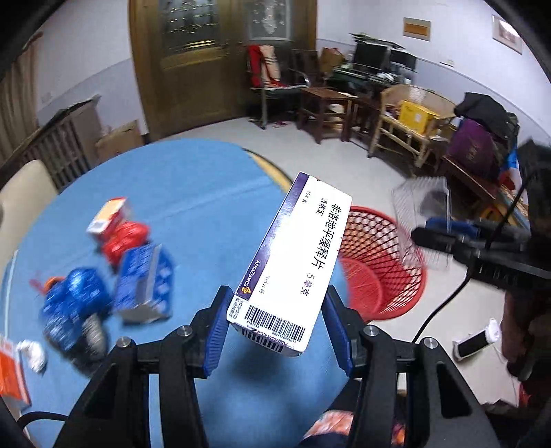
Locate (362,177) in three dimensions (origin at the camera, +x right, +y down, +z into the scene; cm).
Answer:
(65.6, -43.7, 144.6)

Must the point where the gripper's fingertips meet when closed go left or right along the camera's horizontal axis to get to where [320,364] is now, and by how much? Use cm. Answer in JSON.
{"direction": "right", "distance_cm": 4.4}

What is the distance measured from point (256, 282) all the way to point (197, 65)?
2.599 metres

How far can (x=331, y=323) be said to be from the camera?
0.089 metres

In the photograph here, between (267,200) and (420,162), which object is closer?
(267,200)

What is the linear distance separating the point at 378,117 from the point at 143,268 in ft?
6.063

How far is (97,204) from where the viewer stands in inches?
13.40

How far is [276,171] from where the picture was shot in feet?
1.254

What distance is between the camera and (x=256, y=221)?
0.297 metres

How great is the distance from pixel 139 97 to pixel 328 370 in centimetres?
264.8

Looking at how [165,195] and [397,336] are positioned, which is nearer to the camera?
[165,195]

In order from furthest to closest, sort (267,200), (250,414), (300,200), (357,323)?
(267,200)
(250,414)
(300,200)
(357,323)

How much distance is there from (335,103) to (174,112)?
1770 mm

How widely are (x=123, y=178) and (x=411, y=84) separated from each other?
8.369ft

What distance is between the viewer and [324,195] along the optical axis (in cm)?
11.8

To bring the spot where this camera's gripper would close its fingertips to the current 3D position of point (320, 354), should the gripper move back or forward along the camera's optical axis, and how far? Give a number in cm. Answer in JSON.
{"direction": "forward", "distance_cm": 5.0}

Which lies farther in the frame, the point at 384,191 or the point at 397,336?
the point at 384,191

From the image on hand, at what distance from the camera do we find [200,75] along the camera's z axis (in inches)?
69.20

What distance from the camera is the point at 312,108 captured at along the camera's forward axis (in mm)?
1794

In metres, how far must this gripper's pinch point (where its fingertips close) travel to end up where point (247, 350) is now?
0.098

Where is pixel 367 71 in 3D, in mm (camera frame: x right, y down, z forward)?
(1021, -1816, 1637)

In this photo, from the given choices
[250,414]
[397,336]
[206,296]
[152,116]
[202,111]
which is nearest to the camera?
[250,414]

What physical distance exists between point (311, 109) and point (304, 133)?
269mm

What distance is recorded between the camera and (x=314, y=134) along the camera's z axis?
6.385 ft

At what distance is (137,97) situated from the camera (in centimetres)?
156.2

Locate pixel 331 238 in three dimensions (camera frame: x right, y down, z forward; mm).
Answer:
(29, 1, 107)

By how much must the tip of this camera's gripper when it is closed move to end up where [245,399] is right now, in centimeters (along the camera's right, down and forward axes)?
(-2.7, 11.6, 2.0)
